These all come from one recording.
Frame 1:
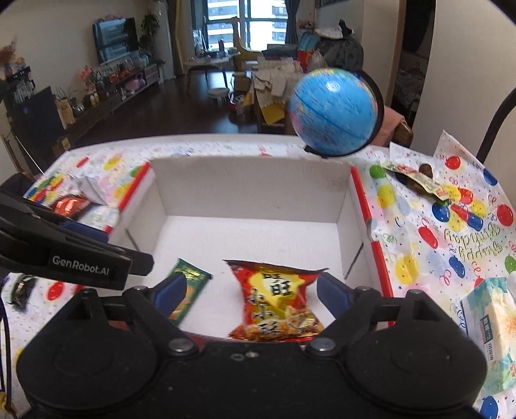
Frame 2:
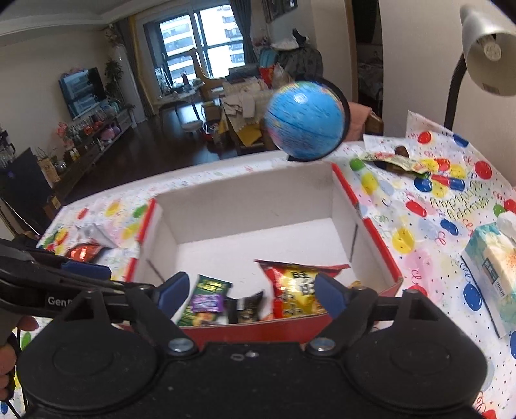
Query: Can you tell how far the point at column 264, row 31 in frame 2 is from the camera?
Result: 344.0 cm
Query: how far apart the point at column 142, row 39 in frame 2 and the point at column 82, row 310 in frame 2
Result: 532.4 cm
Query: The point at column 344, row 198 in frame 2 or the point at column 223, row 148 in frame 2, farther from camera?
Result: The point at column 223, row 148 in frame 2
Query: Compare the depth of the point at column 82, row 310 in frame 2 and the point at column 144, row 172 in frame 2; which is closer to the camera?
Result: The point at column 82, row 310 in frame 2
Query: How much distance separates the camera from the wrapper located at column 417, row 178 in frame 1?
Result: 38.9 cm
